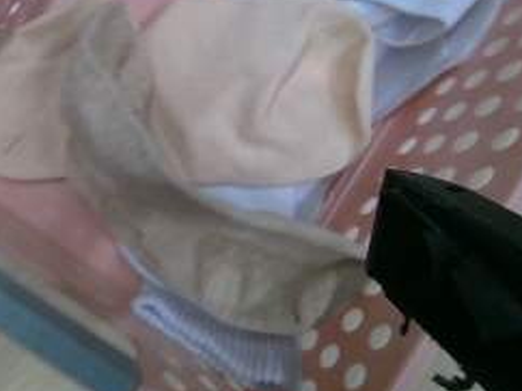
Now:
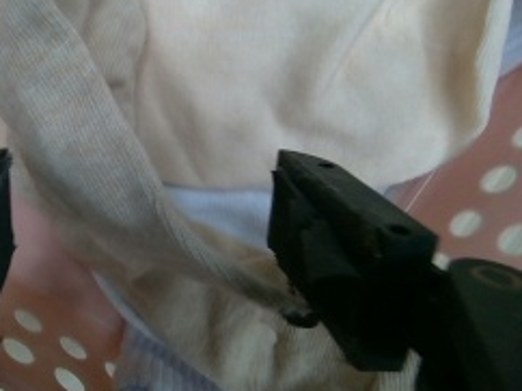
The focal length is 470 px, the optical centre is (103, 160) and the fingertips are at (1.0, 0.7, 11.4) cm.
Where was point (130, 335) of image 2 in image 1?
[145, 288]
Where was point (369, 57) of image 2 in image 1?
[292, 95]
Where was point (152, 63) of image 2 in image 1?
[156, 102]
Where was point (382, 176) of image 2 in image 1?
[309, 172]
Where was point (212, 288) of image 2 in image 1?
[197, 245]
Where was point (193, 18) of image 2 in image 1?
[181, 73]
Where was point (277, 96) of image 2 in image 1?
[235, 120]
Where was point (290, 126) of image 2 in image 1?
[245, 139]
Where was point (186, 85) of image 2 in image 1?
[178, 115]
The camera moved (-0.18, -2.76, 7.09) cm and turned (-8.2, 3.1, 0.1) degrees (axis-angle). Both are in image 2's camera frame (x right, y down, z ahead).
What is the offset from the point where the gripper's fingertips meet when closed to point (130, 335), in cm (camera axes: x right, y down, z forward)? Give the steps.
In image 1: (145, 288)
Lens distortion: small
Corrected for the turn = (145, 288) rotated by (8.2, -3.1, -0.1) degrees = (119, 218)
Shift in y = 218 - 335 = -117 px
Pixels from centre = 218 - 160 = 58 px
Depth = (focal length * move down - pixels from centre * move ahead) / shift = (470 * (-2.76) - 58 * 7.09) / (-117) = (-1297.2 - 411.22) / (-117) = -1708.42 / (-117) = 14.6 cm
Right of the camera = (x - centre x) * depth / focal length = (130 - 103) * 14.6 / 470 = 0.8 cm
Down from the camera = (y - centre y) * depth / focal length = (335 - 160) * 14.6 / 470 = 5.4 cm
From the fingertips = (right, down, depth) - fingertips = (0.8, 5.4, 14.6) - (1.0, 0.7, 11.4) = (-0.2, 4.7, 3.2) cm
Would closing now pinch that exact spot? no
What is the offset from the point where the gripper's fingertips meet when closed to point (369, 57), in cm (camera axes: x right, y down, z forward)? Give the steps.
In image 1: (292, 95)
Lens distortion: small
Corrected for the turn = (292, 95) rotated by (8.2, -3.1, -0.1) degrees = (268, 26)
Shift in x = 268 - 369 = -101 px
Pixels from centre = 268 - 103 = 165 px
Depth = (focal length * move right - pixels from centre * move ahead) / shift = (470 * (-0.18) - 165 * 7.09) / (-101) = (-84.6 - 1169.85) / (-101) = -1254.45 / (-101) = 12.4 cm
Right of the camera = (x - centre x) * depth / focal length = (369 - 103) * 12.4 / 470 = 7.0 cm
Down from the camera = (y - centre y) * depth / focal length = (57 - 160) * 12.4 / 470 = -2.7 cm
From the fingertips = (right, down, depth) - fingertips = (7.0, -2.7, 12.4) - (1.0, 0.7, 11.4) = (6.0, -3.4, 1.0) cm
Would closing now pinch that exact spot? no
